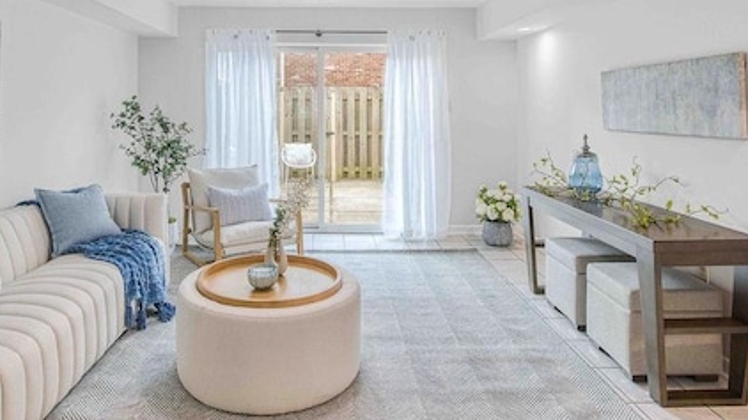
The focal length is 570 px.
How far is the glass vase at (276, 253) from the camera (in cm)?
317.8
